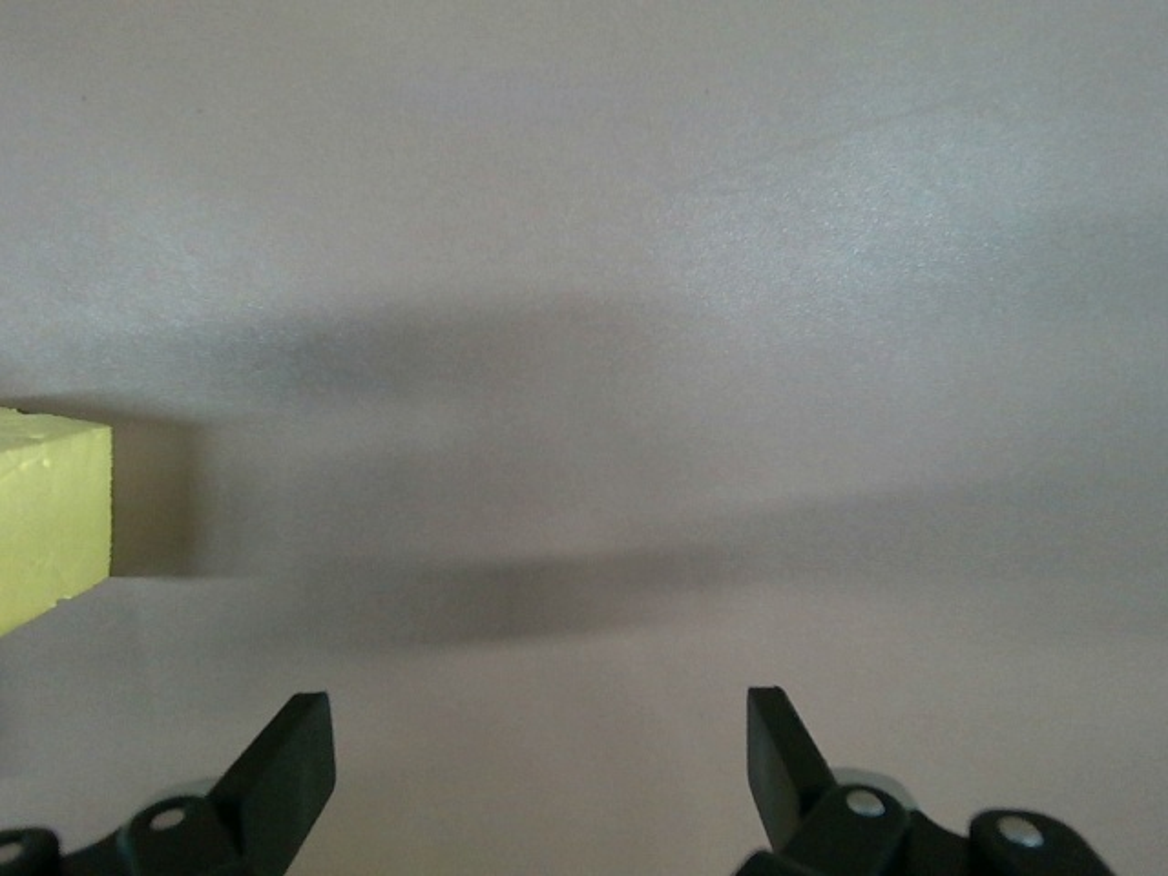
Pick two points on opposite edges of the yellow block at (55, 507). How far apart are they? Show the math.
Physical span ~ 6.3 cm
Edge pixels: (55, 417), (55, 603)
Apparent span = 603 - 417 = 186 px
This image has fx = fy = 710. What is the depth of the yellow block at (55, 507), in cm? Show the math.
Distance = focal length * physical span / apparent span = 710 * 6.3 / 186 = 24.0 cm
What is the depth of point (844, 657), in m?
0.255
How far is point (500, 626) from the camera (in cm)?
25.8
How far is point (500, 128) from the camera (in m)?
0.224
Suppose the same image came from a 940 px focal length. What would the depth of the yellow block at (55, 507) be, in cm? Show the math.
Distance = focal length * physical span / apparent span = 940 * 6.3 / 186 = 31.8 cm
